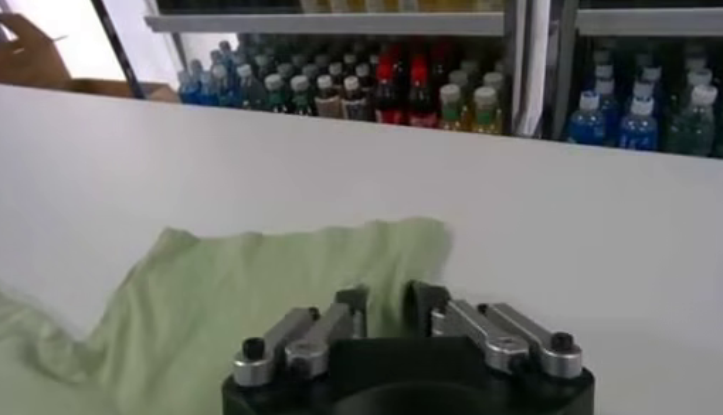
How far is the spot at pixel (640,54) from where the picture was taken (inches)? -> It's roughly 33.8 inches from the lens.
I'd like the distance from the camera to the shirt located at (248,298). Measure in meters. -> It's 0.237 meters away.
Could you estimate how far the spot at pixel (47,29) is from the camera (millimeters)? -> The spot at pixel (47,29) sits about 2351 millimeters away.
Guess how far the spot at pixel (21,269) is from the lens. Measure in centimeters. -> It's about 28.8 centimeters away.
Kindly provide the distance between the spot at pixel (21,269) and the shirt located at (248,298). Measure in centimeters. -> Around 15.7 centimeters.
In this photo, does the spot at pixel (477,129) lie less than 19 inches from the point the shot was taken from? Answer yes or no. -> no
